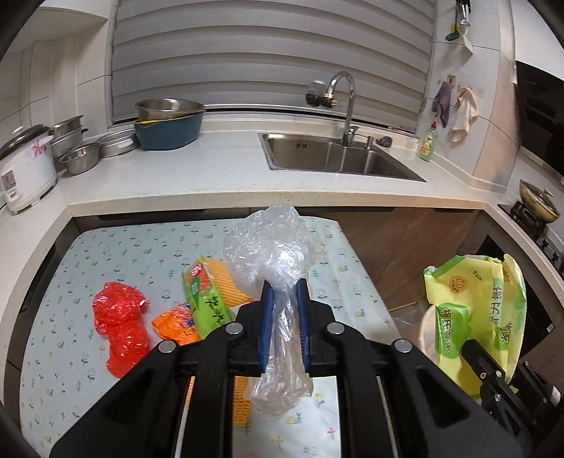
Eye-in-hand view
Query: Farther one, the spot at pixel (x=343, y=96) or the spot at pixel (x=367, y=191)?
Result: The spot at pixel (x=343, y=96).
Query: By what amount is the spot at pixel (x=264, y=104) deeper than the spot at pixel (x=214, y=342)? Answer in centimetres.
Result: Approximately 83.1 centimeters.
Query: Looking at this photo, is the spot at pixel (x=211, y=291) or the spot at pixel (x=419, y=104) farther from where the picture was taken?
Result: The spot at pixel (x=419, y=104).
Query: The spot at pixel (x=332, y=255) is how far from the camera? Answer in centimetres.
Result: Approximately 42.6 centimeters.
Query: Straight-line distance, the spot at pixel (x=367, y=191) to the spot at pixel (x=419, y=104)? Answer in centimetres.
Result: Approximately 98.9 centimeters.
